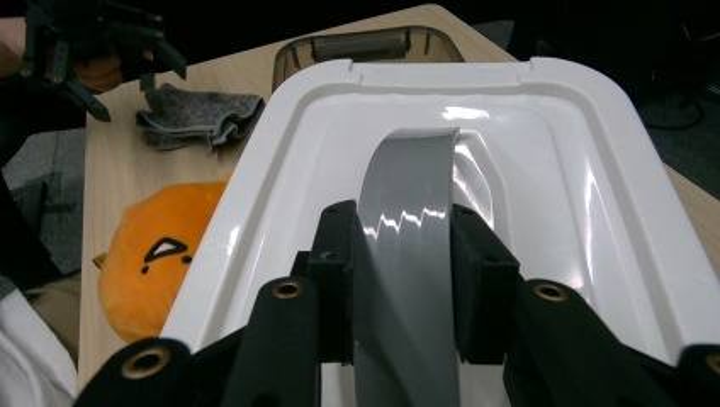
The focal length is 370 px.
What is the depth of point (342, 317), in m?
0.069
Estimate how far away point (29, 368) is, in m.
0.358
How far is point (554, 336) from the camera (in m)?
0.054
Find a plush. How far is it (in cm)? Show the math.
Pixel: (163, 221)
Edge pixels: (115, 330), (181, 183)
Span in the image = sqrt((181 - 115)^2 + (330 - 183)^2) = 161 px
True span ≈ 11.3 cm
Depth = focal length * true span / span in the image = 370 * 11.3 / 161 = 26.0 cm
